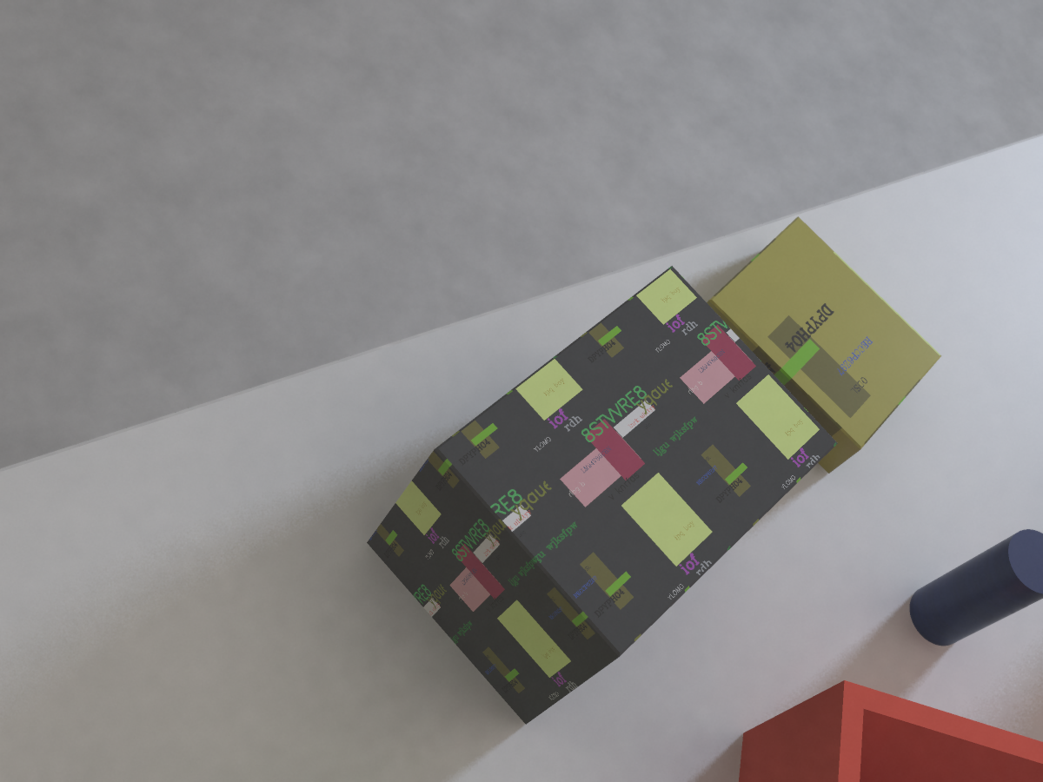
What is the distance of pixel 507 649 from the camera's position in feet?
1.709

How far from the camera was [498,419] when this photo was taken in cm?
49.3

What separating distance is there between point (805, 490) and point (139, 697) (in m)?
0.291

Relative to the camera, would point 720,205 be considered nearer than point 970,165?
No

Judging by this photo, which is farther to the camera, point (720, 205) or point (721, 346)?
point (720, 205)

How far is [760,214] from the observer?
173.6 cm

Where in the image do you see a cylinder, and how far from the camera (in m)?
[980,590], 0.584 m

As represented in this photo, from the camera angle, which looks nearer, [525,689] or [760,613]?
[525,689]

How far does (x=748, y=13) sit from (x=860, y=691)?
150.1 centimetres

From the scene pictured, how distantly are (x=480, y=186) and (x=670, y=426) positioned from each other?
3.689 ft

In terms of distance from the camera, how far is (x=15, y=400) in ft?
4.343

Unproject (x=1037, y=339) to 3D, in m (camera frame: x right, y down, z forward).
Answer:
(0.252, -0.025, 0.723)

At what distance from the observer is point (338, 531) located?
1.811 feet

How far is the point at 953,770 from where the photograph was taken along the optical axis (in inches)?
21.44

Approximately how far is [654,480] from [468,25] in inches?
50.87

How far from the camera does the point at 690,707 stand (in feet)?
1.870

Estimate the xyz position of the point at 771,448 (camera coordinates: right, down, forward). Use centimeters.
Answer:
(8.9, 2.1, 52.7)

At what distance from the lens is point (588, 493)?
49.2 centimetres
